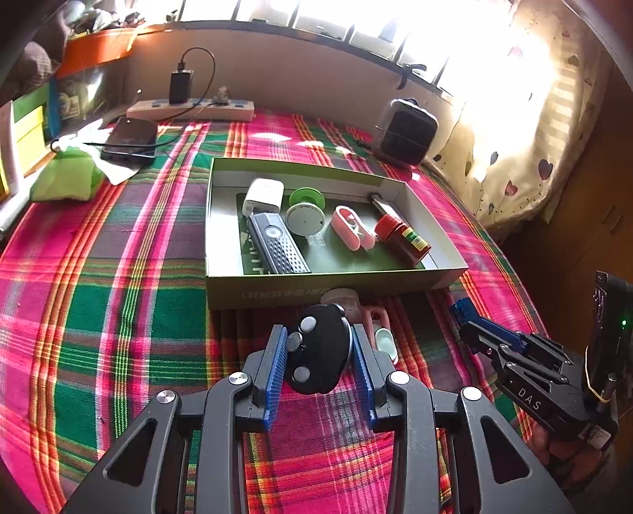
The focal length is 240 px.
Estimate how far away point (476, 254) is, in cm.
32.8
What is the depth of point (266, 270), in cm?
16.4
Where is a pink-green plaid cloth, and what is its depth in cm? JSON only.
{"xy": [139, 238], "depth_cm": 16.4}
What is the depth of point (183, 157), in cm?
24.9
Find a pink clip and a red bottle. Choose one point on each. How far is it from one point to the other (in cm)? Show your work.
Pink clip: pixel (346, 222), depth ≈ 22.5 cm
Red bottle: pixel (392, 231), depth ≈ 23.1 cm
Offset in the image plane ≈ 4.7 cm
Depth offset = 23.1 - 22.5 = 0.6 cm
Straight-line distance = √(offset in the image plane² + depth offset²) = √(4.7² + 0.6²) = 4.7 cm
